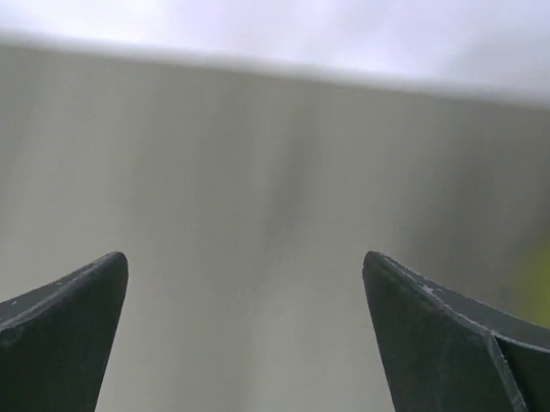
- the spot at pixel (261, 210) to the spot at pixel (429, 301) depth separation: 225mm.
- the spot at pixel (104, 118) to the spot at pixel (447, 306) depth separation: 247mm.
- dist the spot at pixel (461, 234) to the spot at pixel (261, 210): 156mm.
- dist the spot at pixel (429, 301) to the spot at pixel (57, 78): 372mm.
- the spot at pixel (503, 280) depth from viewpoint: 307mm.
